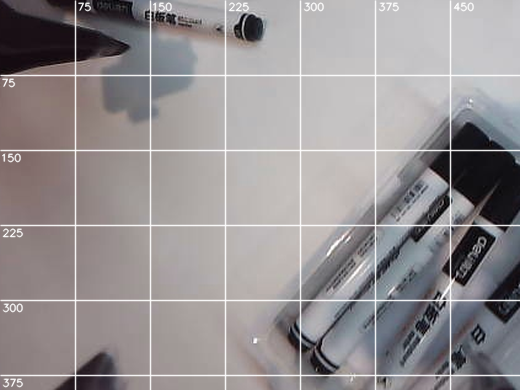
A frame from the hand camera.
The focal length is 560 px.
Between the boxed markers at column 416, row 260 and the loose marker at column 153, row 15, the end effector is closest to the boxed markers.
